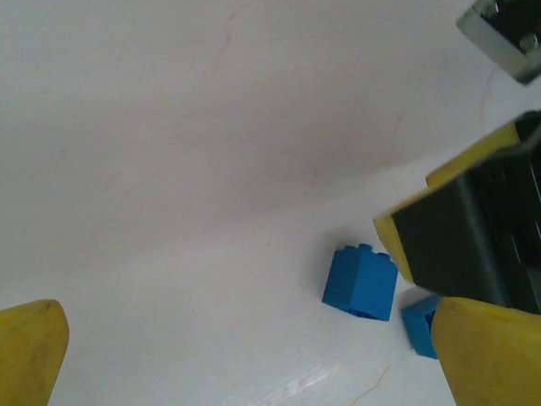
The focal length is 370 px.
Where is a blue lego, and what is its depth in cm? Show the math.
Pixel: (361, 280)
Endpoints: (329, 272), (394, 289)
Size in the image = √((394 - 329)² + (289 - 272)²) = 67 px
Actual size ≈ 4.3 cm
Depth = focal length × actual size / size in the image = 370 × 4.3 / 67 = 23.7 cm
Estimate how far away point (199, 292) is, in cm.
22.4
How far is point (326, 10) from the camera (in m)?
0.321
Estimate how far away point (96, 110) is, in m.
0.228
